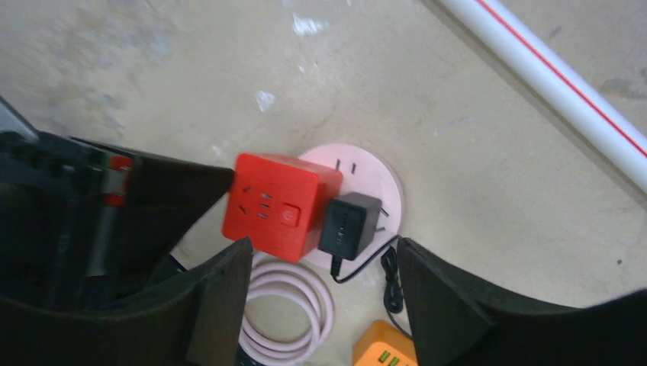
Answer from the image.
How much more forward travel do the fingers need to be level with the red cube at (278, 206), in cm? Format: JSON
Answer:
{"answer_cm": 5.2}
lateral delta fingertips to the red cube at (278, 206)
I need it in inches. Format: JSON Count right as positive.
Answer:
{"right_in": -1.2}
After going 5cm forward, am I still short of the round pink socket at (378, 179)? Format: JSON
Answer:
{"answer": true}
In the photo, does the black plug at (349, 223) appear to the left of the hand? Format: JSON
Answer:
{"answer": false}
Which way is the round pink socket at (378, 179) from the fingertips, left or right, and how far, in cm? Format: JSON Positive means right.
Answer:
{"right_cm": 4.3}
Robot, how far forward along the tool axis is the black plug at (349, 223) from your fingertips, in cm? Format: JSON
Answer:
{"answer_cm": 4.6}
